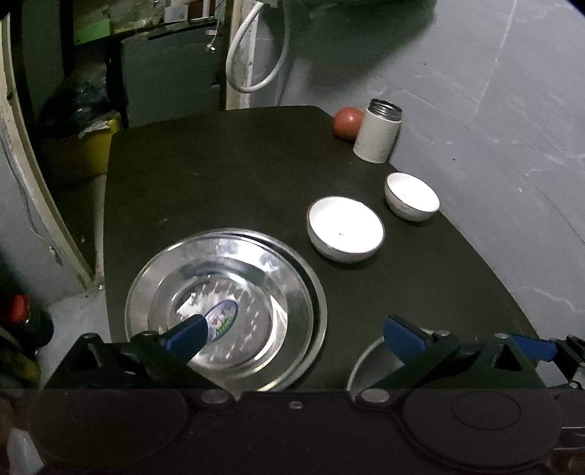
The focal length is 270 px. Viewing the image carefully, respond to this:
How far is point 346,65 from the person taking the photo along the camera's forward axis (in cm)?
48.6

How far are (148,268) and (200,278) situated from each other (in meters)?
0.051

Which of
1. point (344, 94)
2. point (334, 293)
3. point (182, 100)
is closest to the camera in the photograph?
point (334, 293)

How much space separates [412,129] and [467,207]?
0.165 meters

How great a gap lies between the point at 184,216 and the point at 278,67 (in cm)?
57.2

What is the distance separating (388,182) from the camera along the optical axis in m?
0.363

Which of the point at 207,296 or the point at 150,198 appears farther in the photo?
the point at 150,198

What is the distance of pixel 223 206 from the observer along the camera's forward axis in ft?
1.089

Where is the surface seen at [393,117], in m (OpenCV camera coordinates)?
(0.163, -0.222, 0.399)

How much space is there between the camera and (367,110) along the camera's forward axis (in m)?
0.412

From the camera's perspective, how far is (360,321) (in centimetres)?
26.0

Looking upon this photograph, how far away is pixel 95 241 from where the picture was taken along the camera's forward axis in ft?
3.608

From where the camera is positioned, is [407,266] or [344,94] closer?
[407,266]

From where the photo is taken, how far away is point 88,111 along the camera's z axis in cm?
105.3

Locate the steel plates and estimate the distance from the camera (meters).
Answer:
(227, 307), 0.238 meters

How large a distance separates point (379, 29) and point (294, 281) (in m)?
0.487

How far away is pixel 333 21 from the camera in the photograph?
45.2cm

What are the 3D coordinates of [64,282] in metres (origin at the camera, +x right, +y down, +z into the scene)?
(-0.988, 0.138, 0.849)
